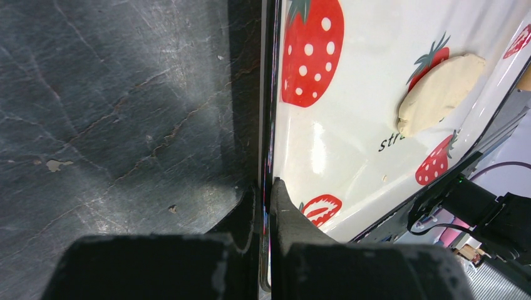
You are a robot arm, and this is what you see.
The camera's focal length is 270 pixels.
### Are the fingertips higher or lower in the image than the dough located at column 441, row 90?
In the image, the fingertips appear lower than the dough located at column 441, row 90.

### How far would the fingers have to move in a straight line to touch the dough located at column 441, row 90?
The distance separating the dough located at column 441, row 90 from the fingertips is 0.170 m.

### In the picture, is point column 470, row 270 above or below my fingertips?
Point column 470, row 270 appears below the fingertips in the picture.

